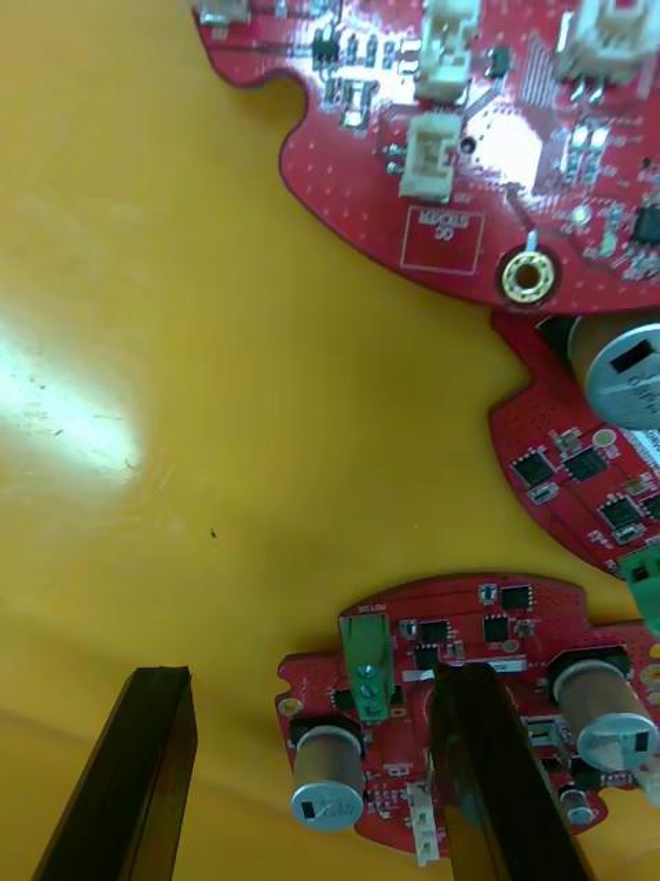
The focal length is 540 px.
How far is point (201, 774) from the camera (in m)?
0.156
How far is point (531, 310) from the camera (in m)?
0.071
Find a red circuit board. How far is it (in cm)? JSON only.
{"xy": [395, 753], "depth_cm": 13.4}
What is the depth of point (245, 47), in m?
0.065
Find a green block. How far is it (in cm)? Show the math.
Position in the image: (367, 647)
Endpoints: (346, 671), (393, 665)
Size in pixels = sqrt((393 - 346)^2 + (671 - 665)^2) = 47 px
True size ≈ 1.0 cm
Depth = focal length * true size / size in pixels = 540 * 1.0 / 47 = 11.5 cm
